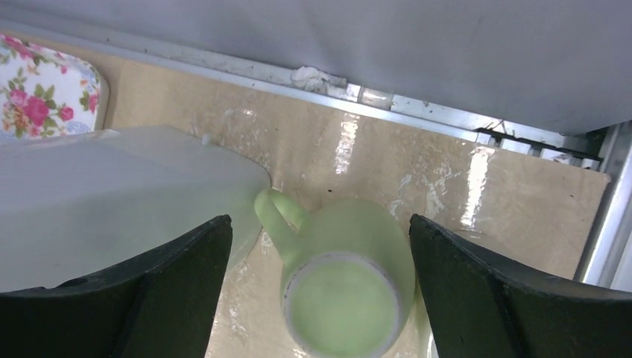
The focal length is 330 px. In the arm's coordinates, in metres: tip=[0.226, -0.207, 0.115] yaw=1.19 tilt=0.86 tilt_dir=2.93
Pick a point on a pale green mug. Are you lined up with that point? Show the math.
Pale green mug: at (346, 291)
Where the gripper would land if lowered vertically: (322, 237)
Gap right in the image ≈ 0.012 m
Gap up in the image ≈ -0.023 m
Image right, in the arm's axes = (cos(yaw), sin(yaw)) = (cos(1.19), sin(1.19)) = (0.372, 0.928)
Image up, in the arm's axes = (-sin(yaw), cos(yaw)) = (-0.928, 0.372)
Move = gap right × image right + gap up × image up = 0.012 × (0.372, 0.928) + (-0.023) × (-0.928, 0.372) = (0.026, 0.003) m
Target = tip + move = (0.226, -0.207) + (0.026, 0.003) = (0.252, -0.204) m
Length of the move = √(0.026² + 0.003²) = 0.026 m
Lined up (within 0.02 m)? 0.026 ≥ 0.02, so no
